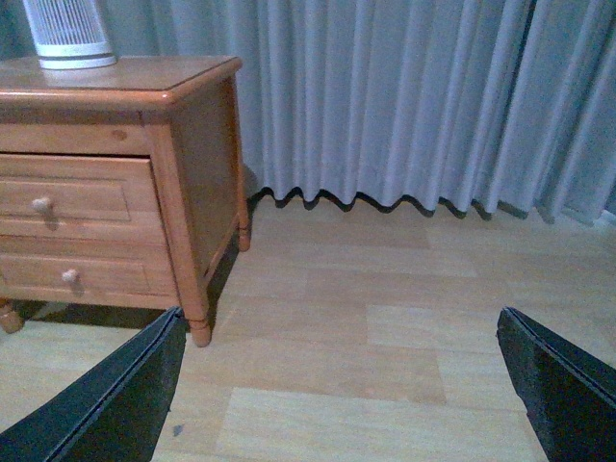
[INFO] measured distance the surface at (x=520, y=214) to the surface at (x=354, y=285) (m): 0.68
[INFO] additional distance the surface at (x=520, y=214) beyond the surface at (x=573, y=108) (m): 0.24
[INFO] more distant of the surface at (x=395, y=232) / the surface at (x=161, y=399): surface at (x=395, y=232)
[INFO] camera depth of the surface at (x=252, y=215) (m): 1.26
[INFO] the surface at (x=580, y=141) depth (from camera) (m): 1.02
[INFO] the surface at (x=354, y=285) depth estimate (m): 0.95
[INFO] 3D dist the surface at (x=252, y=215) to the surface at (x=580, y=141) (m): 0.96
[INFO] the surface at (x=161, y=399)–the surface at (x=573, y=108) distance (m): 1.24
